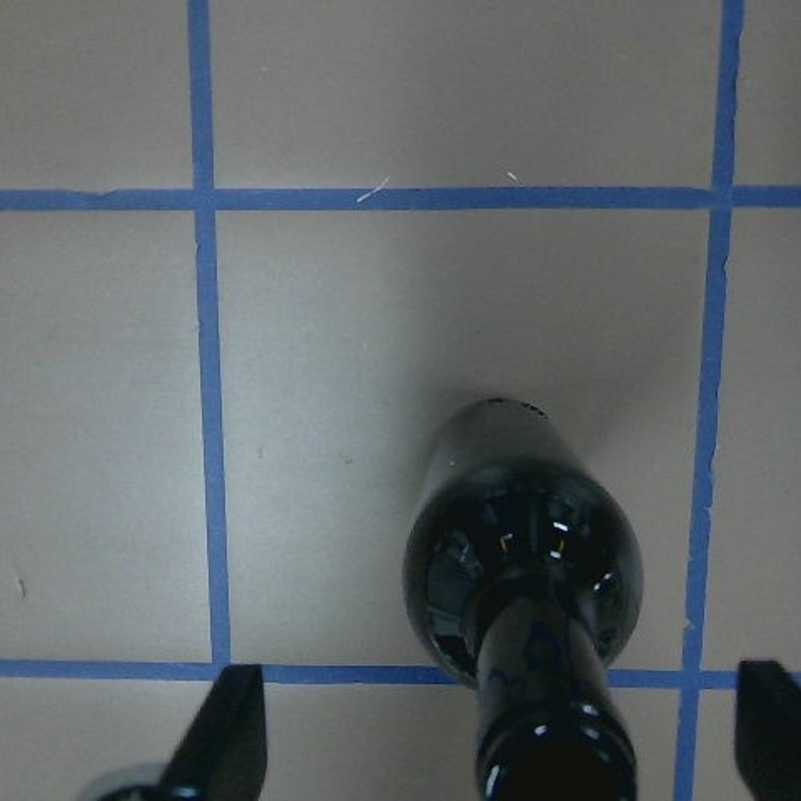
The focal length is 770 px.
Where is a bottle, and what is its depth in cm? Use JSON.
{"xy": [521, 559], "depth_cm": 20.6}
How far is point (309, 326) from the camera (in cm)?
37.1
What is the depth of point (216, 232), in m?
0.366
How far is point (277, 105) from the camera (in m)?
0.356
